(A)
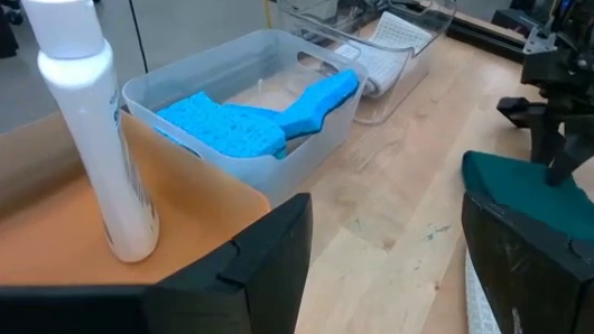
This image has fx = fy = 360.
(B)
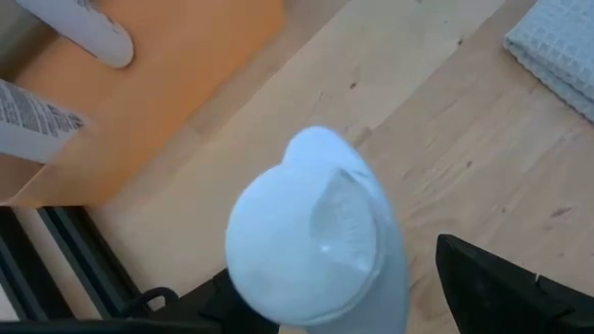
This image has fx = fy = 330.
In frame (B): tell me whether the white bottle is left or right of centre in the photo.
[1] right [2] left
2
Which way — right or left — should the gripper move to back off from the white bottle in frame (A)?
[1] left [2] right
2
